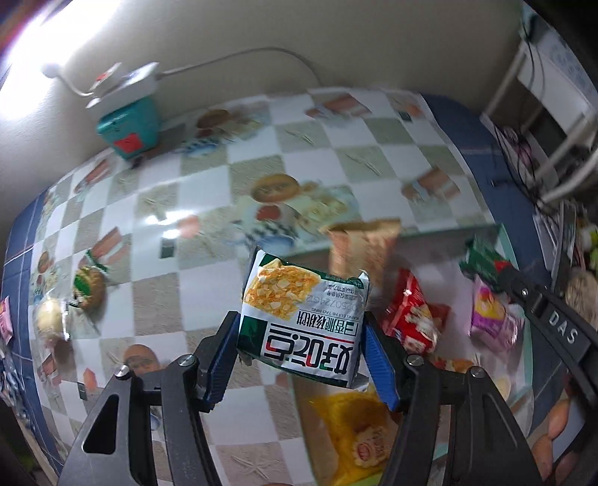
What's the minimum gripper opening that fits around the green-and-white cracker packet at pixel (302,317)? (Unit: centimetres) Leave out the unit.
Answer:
5.6
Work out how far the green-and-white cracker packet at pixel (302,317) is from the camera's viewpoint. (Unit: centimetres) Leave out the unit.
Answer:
10.0
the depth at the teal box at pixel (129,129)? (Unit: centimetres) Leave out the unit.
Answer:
21.4
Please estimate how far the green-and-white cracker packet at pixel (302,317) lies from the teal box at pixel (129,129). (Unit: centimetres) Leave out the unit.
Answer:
32.8
